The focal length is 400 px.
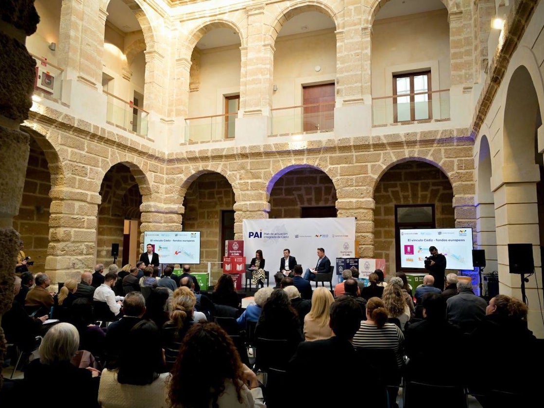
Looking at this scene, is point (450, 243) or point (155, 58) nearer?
point (450, 243)

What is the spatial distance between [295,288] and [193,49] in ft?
35.1

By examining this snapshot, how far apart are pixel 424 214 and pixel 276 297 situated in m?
8.84

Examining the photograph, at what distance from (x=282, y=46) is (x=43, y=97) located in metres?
7.12

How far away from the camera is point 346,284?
431 cm

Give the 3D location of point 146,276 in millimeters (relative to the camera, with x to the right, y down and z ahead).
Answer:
(-1842, 1059, 5877)

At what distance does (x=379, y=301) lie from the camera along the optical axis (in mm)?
2876

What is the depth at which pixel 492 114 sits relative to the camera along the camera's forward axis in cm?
595

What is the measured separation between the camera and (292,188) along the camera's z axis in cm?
1201

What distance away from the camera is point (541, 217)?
27.8ft

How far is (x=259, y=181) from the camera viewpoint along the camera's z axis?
991 centimetres

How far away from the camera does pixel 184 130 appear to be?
10.8 m

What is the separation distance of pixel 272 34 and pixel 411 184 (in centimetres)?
540

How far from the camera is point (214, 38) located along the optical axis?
1232 cm

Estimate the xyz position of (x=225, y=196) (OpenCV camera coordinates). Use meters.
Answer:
(-1.49, -0.24, 12.74)

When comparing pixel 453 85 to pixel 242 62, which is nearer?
pixel 453 85

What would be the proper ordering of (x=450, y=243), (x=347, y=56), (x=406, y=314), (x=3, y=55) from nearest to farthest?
(x=3, y=55) → (x=406, y=314) → (x=450, y=243) → (x=347, y=56)

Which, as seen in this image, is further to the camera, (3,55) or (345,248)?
(345,248)

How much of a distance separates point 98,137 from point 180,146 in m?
2.52

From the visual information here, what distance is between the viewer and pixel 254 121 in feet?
33.1

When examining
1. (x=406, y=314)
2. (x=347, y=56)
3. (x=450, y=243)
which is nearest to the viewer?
(x=406, y=314)

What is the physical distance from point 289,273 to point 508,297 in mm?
5114

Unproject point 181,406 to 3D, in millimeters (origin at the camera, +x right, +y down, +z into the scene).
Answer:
(-343, 768, 1517)
